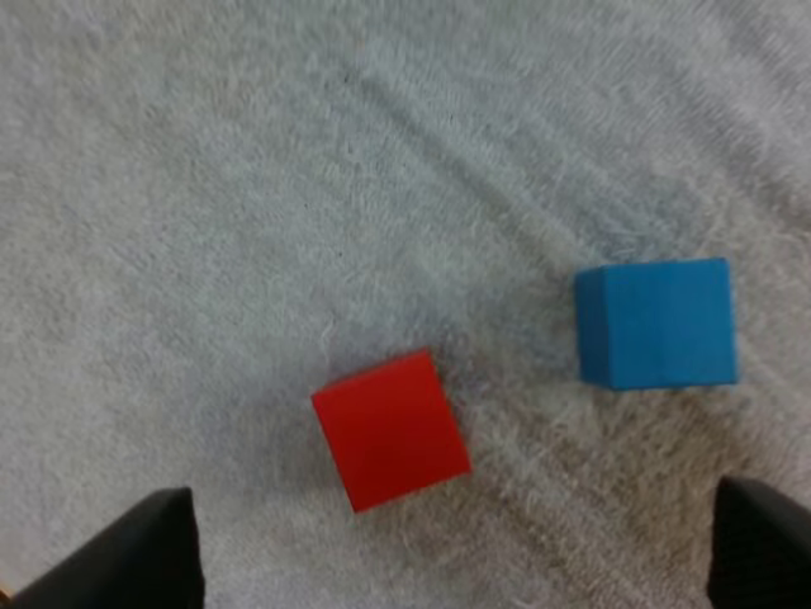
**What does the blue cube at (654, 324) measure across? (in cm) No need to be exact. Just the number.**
5

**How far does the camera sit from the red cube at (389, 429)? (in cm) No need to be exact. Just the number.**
23

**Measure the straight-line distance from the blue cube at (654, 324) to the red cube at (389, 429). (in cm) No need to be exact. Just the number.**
8

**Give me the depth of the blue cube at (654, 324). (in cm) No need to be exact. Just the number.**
23

